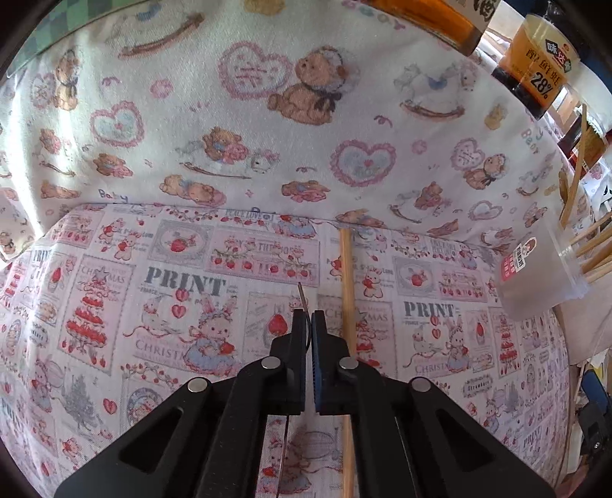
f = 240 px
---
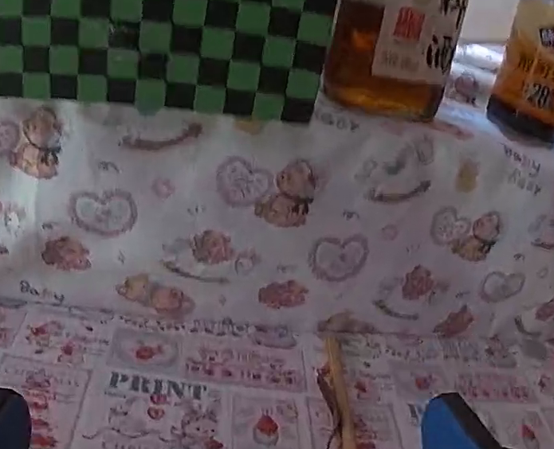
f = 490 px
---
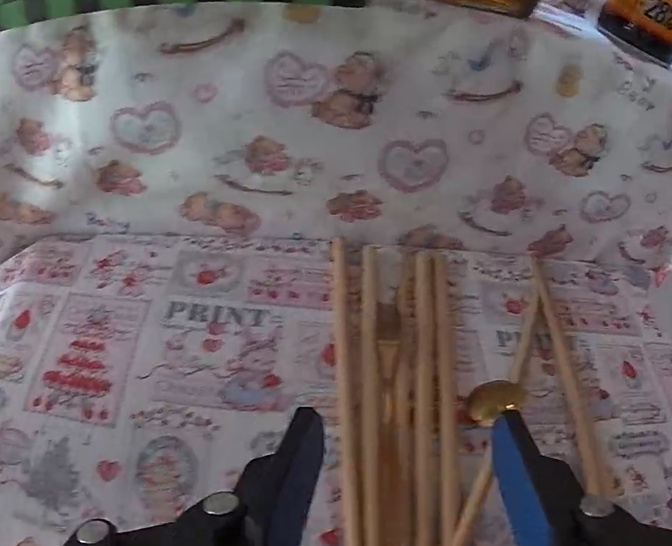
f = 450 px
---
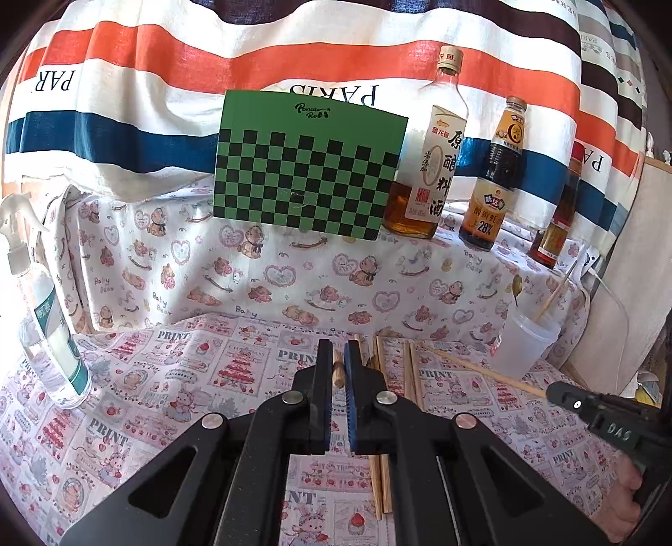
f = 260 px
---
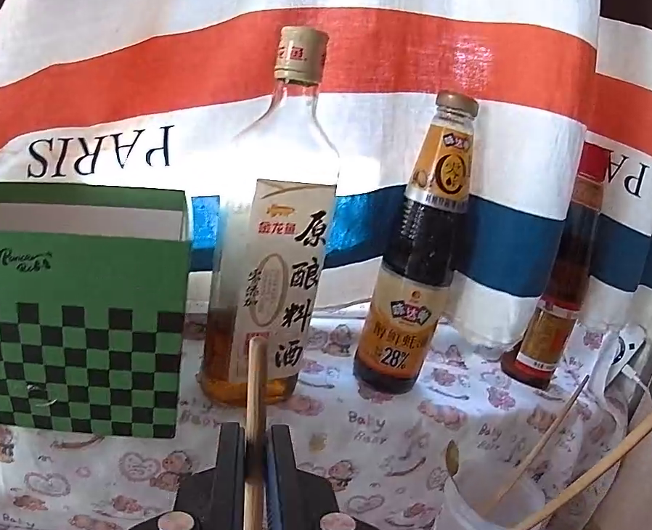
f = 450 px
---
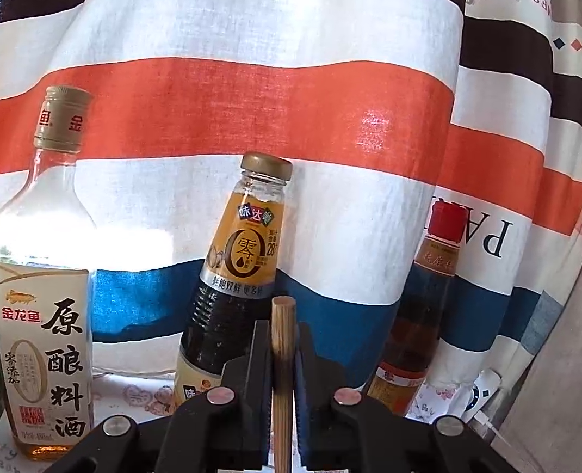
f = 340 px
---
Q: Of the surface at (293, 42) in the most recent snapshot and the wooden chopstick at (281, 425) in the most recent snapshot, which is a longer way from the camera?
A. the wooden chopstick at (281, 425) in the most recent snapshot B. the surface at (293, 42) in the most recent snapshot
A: B
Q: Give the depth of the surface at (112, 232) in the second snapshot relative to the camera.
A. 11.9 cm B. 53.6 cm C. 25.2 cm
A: C
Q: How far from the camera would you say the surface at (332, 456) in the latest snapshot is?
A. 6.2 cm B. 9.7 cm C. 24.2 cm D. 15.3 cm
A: A
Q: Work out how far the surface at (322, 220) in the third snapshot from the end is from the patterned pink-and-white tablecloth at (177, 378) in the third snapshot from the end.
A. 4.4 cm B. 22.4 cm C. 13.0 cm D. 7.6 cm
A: B
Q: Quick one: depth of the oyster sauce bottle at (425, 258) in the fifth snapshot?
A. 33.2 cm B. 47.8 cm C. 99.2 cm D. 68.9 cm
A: A
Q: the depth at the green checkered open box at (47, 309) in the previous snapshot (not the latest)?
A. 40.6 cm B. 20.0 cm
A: B
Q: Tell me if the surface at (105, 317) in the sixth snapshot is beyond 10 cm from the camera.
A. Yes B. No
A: A
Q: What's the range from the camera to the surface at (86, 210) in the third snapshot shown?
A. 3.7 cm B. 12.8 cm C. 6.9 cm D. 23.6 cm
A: D
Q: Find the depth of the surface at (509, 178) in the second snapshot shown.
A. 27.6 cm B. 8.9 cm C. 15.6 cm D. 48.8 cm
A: A
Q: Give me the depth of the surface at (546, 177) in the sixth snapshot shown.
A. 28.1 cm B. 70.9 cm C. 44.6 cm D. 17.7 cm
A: A
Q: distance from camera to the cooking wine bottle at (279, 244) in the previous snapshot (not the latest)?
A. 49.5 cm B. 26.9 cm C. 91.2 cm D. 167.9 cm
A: B
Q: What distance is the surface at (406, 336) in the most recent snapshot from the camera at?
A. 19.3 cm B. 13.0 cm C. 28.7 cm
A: C
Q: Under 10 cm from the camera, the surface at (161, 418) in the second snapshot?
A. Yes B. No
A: B
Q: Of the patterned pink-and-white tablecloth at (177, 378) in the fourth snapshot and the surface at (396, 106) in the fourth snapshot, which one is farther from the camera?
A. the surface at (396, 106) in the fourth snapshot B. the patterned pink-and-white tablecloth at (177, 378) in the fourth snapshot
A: A
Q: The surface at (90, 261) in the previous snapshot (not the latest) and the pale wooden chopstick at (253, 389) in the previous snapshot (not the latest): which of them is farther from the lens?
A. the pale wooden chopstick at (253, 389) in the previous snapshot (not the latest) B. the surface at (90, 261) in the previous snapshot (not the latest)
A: B
